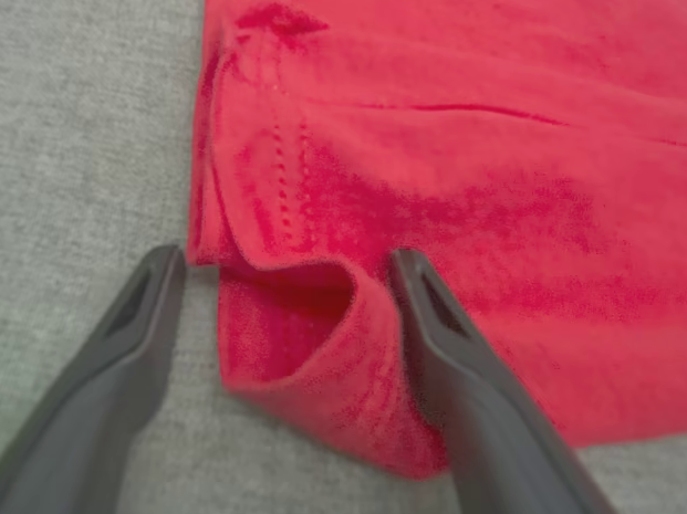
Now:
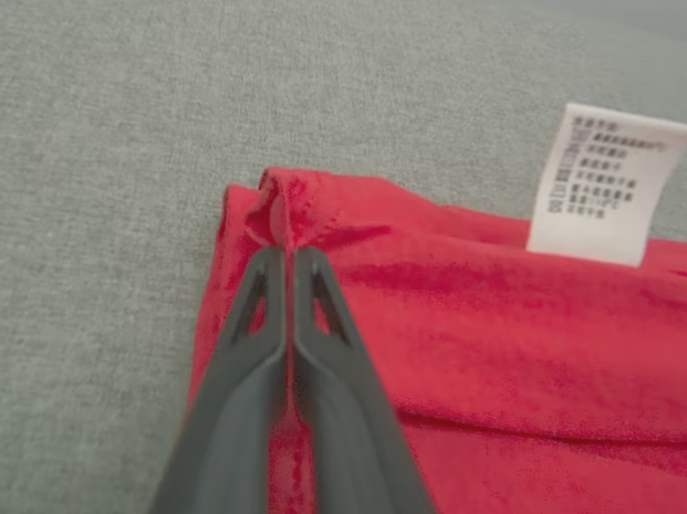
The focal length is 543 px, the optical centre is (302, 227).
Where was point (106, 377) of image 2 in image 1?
[71, 104]
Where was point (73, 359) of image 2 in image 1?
[37, 87]
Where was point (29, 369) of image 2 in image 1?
out of view
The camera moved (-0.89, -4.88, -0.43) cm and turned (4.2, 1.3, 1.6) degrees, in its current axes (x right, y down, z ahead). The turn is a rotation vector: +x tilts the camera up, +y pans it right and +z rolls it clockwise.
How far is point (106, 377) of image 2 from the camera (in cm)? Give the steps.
In image 1: (71, 104)
Lens distortion: small
With the camera's turn undone = (71, 104) rotated by (-4.2, -1.3, -1.6) degrees = (57, 151)
Disparity in y = 151 - 377 = -226 px
Pixels from centre = 151 - 227 = -76 px
Depth = (focal length * move down - pixels from centre * move ahead) / disparity = (543 * (-4.88) - (-76) * (-0.43)) / (-226) = (-2649.84 - 32.68) / (-226) = -2682.52 / (-226) = 11.9 cm
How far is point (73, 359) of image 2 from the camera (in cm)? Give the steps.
In image 1: (37, 87)
Lens distortion: small
With the camera's turn undone = (37, 87) rotated by (-4.2, -1.3, -1.6) degrees = (23, 135)
Disparity in y = 135 - 359 = -224 px
Pixels from centre = 135 - 227 = -92 px
Depth = (focal length * move down - pixels from centre * move ahead) / disparity = (543 * (-4.88) - (-92) * (-0.43)) / (-224) = (-2649.84 - 39.56) / (-224) = -2689.4 / (-224) = 12.0 cm
